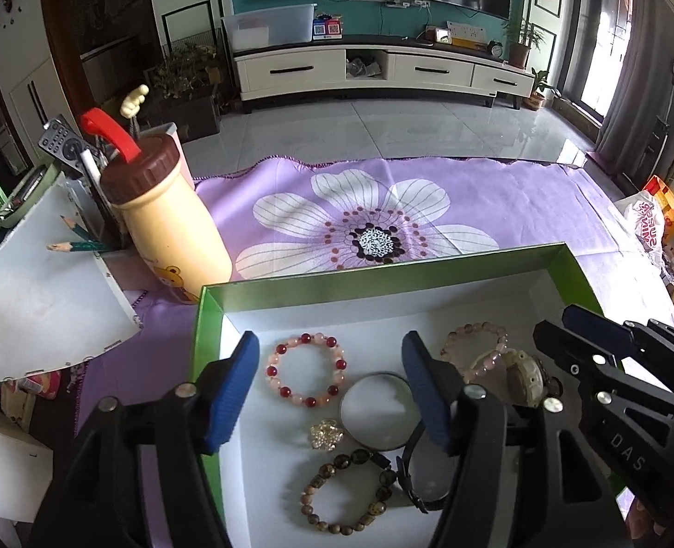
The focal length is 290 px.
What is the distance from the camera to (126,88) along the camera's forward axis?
1.925m

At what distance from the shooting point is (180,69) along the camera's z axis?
111.9 centimetres

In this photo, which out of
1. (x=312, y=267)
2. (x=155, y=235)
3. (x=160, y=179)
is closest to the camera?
(x=160, y=179)

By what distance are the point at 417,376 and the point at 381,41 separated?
69.12 inches

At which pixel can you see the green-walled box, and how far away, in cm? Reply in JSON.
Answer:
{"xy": [212, 321], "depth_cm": 16.5}

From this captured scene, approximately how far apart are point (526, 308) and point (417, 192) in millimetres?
182

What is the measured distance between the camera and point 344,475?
0.515 ft

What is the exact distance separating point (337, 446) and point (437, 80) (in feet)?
6.187

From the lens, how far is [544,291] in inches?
8.21

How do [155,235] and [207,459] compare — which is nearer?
[207,459]

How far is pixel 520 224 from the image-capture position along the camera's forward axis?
29.1cm

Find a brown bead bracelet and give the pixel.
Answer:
[350, 492]

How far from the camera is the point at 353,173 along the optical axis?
1.117ft

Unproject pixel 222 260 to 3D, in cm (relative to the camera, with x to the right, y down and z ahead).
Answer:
(-10.1, -1.2, 23.7)

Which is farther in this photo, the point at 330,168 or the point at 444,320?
the point at 330,168

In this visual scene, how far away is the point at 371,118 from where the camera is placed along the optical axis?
135.8cm

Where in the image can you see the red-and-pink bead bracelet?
(306, 370)

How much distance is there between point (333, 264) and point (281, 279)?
101mm

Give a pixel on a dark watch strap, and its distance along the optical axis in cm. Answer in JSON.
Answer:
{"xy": [411, 471], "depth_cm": 15.7}

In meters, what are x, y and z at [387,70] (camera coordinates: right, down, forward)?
(0.304, -1.169, 1.315)

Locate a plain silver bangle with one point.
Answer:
(378, 411)

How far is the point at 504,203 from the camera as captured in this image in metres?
0.311
